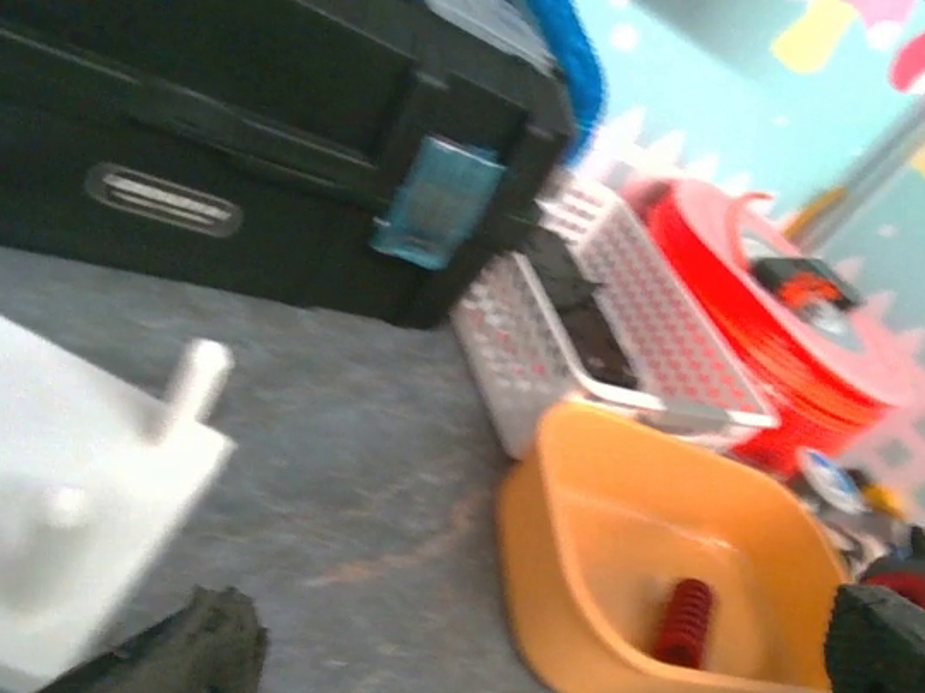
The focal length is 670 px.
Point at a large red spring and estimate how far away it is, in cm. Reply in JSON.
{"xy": [680, 647], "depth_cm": 37.5}
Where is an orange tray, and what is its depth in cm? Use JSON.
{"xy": [615, 510], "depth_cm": 45.6}
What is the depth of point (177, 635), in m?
0.079
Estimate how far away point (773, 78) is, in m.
0.673
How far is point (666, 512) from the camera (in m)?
0.473
